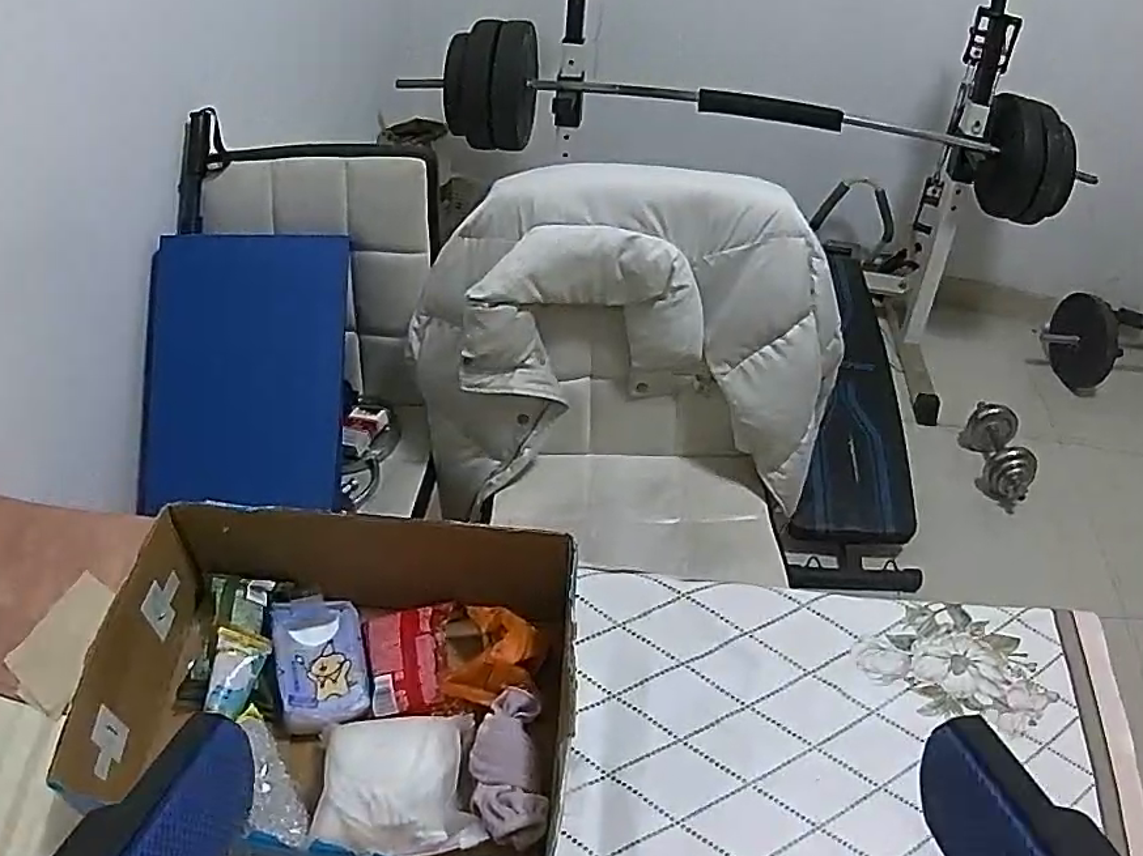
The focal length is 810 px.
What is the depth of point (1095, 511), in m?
1.745
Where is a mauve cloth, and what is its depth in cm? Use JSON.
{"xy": [510, 762], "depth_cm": 51.7}
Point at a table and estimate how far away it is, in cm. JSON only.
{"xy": [784, 782], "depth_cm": 56.3}
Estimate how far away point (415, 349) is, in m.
1.093
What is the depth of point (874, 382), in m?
1.770
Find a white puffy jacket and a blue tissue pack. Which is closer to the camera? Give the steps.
White puffy jacket: at (631, 310), depth ≈ 104.1 cm
Blue tissue pack: at (318, 667), depth ≈ 57.9 cm
Depths: 57.9 < 104.1
Closer to the camera: blue tissue pack
